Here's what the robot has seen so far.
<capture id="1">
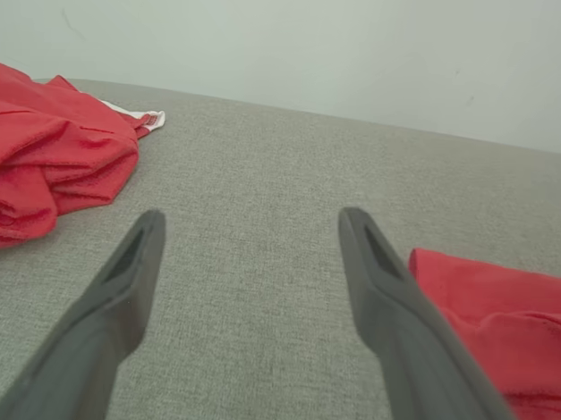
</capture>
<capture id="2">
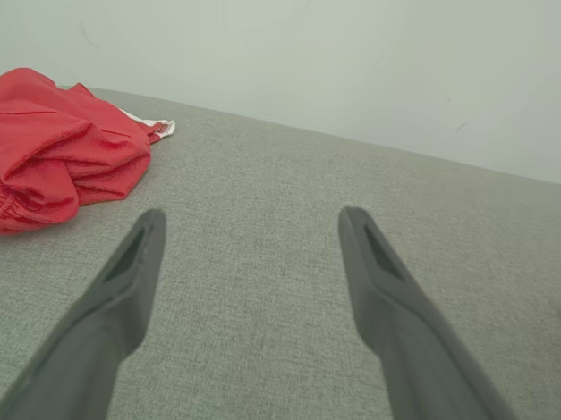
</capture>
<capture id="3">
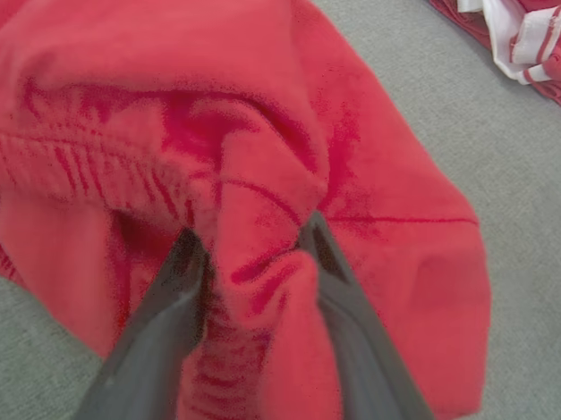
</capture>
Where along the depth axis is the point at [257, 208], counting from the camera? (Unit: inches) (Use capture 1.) approx. 11.3in
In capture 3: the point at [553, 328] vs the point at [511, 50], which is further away the point at [511, 50]
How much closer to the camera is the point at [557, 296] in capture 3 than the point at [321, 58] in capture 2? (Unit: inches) 15.2in
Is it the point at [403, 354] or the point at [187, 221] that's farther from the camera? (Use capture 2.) the point at [187, 221]
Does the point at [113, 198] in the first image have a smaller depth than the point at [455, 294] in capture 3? no
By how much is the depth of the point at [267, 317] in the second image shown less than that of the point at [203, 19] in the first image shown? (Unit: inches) 12.9in
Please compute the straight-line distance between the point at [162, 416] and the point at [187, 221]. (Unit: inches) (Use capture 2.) approx. 5.2in
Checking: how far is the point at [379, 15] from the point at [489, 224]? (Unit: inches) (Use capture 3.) approx. 7.0in
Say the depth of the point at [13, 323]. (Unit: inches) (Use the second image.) approx. 8.1in
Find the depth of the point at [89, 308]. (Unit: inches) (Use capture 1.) approx. 2.9in
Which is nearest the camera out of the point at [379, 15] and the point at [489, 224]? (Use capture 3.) the point at [489, 224]
